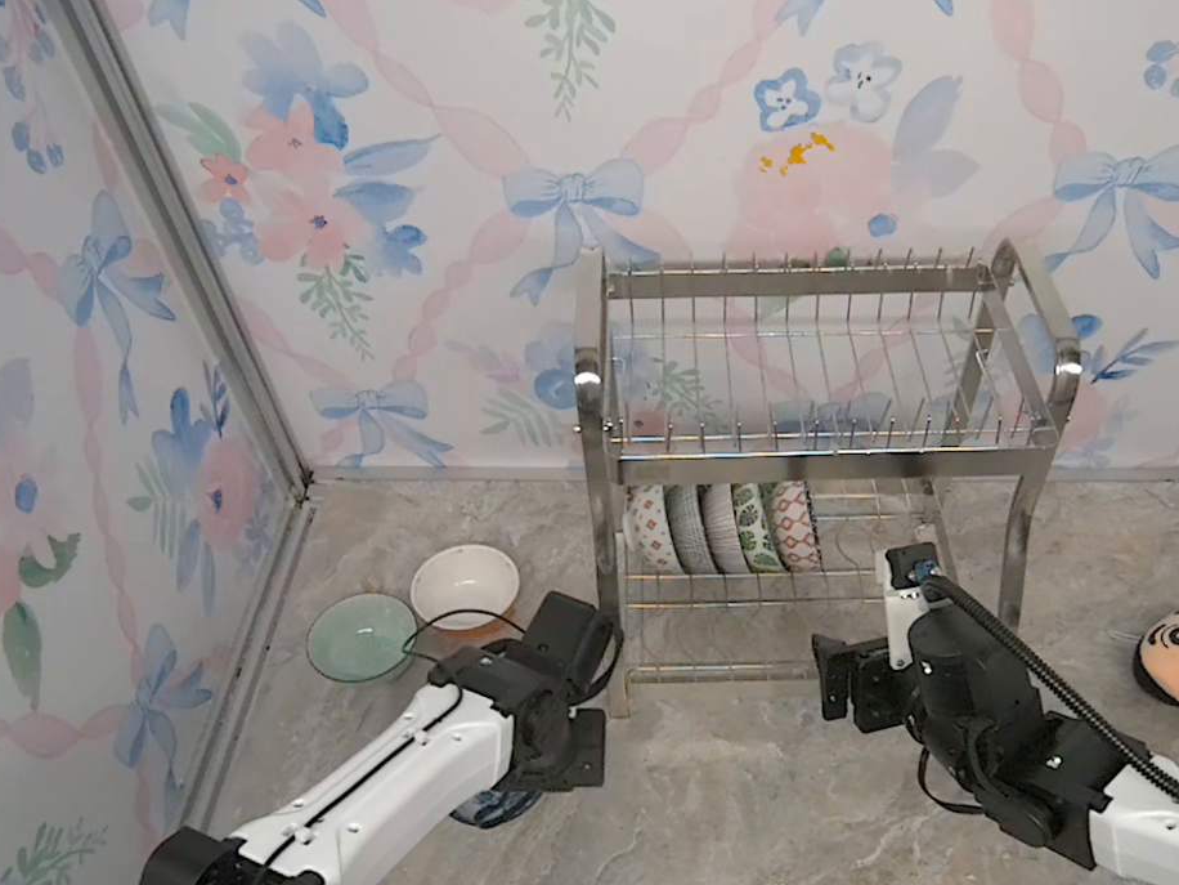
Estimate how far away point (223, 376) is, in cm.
110.0
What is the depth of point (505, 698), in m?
0.62
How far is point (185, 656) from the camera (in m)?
1.02
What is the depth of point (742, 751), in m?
0.99
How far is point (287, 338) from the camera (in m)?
1.11
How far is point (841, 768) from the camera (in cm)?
97.9
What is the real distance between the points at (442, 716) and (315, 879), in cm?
13.9
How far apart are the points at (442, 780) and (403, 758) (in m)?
0.03
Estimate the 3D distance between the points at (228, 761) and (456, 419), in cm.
47.8
